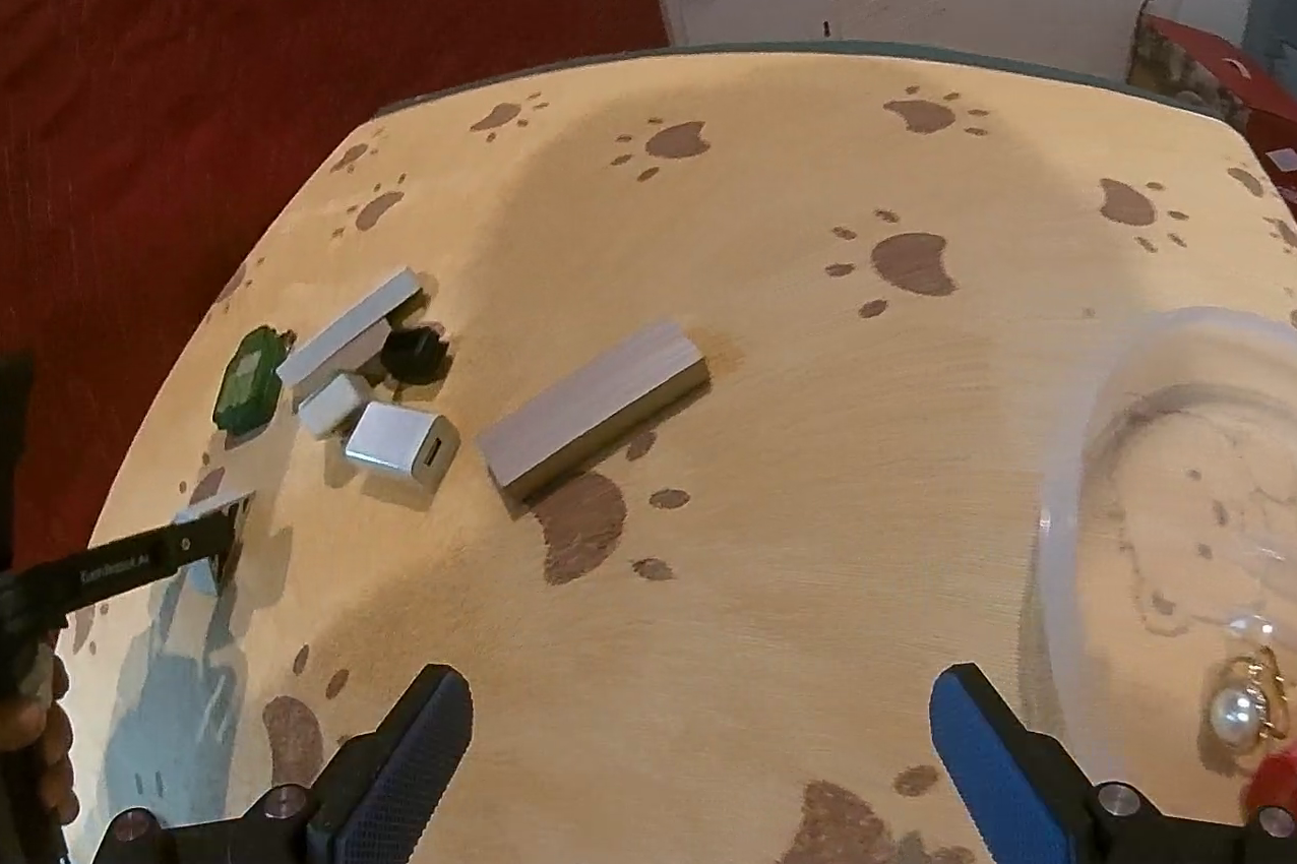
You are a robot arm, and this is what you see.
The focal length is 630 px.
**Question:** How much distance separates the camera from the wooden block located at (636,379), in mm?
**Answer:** 228 millimetres

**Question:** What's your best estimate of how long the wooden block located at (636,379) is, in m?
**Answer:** 0.088 metres

